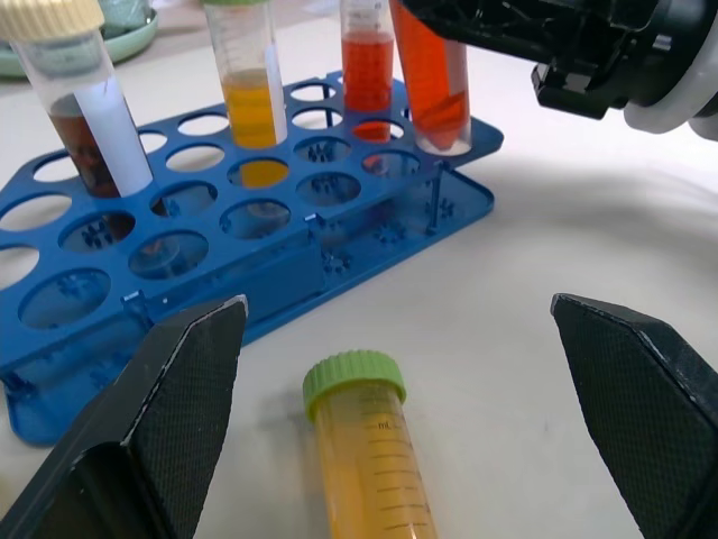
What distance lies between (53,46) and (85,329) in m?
0.099

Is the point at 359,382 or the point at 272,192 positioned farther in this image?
the point at 272,192

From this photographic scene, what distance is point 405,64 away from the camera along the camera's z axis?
0.202 metres

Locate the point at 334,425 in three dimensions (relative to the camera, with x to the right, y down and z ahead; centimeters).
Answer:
(-0.8, 4.7, 13.7)

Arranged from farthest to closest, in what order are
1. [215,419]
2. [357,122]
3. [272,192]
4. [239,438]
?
1. [357,122]
2. [272,192]
3. [239,438]
4. [215,419]

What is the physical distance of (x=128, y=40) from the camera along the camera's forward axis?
0.440 metres

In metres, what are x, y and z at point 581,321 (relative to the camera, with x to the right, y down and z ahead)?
(0.045, 0.010, 0.090)

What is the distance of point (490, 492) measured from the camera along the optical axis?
14.6cm

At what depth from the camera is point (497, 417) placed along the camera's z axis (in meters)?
0.164

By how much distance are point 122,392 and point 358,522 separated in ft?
0.269

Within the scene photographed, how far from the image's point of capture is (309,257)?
18.6 centimetres

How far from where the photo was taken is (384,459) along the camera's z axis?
128mm

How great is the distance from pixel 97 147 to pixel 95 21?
1.82 inches

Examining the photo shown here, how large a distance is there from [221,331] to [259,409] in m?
0.093

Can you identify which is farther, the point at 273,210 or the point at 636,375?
the point at 273,210

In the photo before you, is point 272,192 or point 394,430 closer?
point 394,430

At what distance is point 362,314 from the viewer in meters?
0.203

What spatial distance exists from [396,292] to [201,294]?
0.295ft

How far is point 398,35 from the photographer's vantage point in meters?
0.194

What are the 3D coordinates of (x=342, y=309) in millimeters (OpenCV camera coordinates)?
(-8, 17, 205)

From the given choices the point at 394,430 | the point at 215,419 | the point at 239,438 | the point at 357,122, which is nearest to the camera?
the point at 215,419

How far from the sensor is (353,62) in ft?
0.795

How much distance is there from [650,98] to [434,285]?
0.115 m
